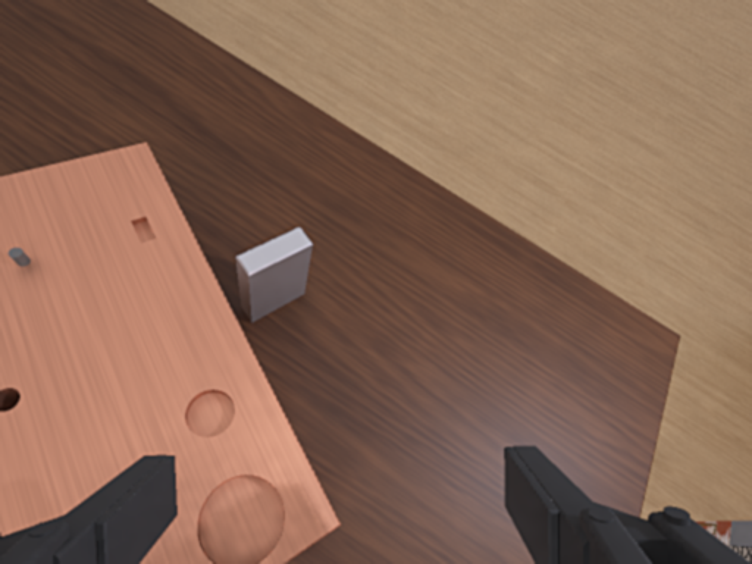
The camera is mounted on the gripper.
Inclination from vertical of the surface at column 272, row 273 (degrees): 0
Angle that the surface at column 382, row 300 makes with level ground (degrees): 0
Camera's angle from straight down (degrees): 31
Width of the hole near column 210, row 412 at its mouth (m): 0.019
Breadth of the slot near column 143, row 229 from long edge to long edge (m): 0.007
